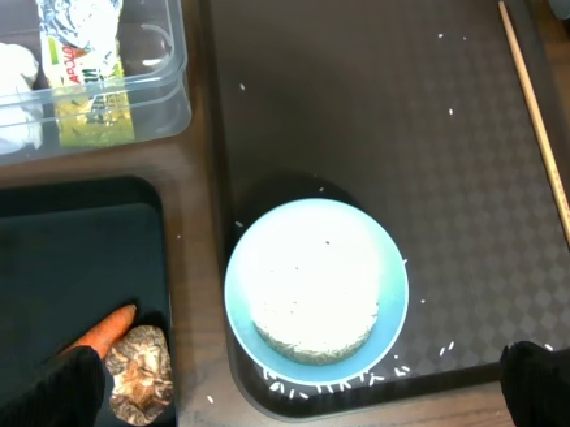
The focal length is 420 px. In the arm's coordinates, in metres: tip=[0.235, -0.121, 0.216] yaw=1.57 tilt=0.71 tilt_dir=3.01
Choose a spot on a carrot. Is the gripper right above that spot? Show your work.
Carrot: pixel (106, 333)
Going straight down, the gripper lands at: (269, 336)
Error right in the picture ≈ -0.109 m
Error up in the picture ≈ 0.001 m
Picture right, in the arm's axes = (cos(yaw), sin(yaw)) = (cos(1.57), sin(1.57)) = (0.001, 1.000)
Picture up, in the arm's axes = (-sin(yaw), cos(yaw)) = (-1.000, 0.001)
Move = error right × picture right + error up × picture up = -0.109 × (0.001, 1.000) + 0.001 × (-1.000, 0.001) = (-0.001, -0.109) m
Target = tip + move = (0.235, -0.121) + (-0.001, -0.109) = (0.234, -0.230) m
Distance to move = √((-0.001)² + (-0.109)²) = 0.109 m
Lined up (within 0.02 m)? 0.109 ≥ 0.02, so no
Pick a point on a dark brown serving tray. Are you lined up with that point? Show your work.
Dark brown serving tray: pixel (371, 112)
Going straight down, the gripper lands at: (269, 336)
Error right in the picture ≈ 0.082 m
Error up in the picture ≈ 0.181 m
Picture right, in the arm's axes = (cos(yaw), sin(yaw)) = (cos(1.57), sin(1.57)) = (0.001, 1.000)
Picture up, in the arm's axes = (-sin(yaw), cos(yaw)) = (-1.000, 0.001)
Move = error right × picture right + error up × picture up = 0.082 × (0.001, 1.000) + 0.181 × (-1.000, 0.001) = (-0.181, 0.082) m
Target = tip + move = (0.235, -0.121) + (-0.181, 0.082) = (0.054, -0.039) m
Distance to move = √((-0.181)² + 0.082²) = 0.199 m
Lined up (within 0.02 m)? 0.199 ≥ 0.02, so no
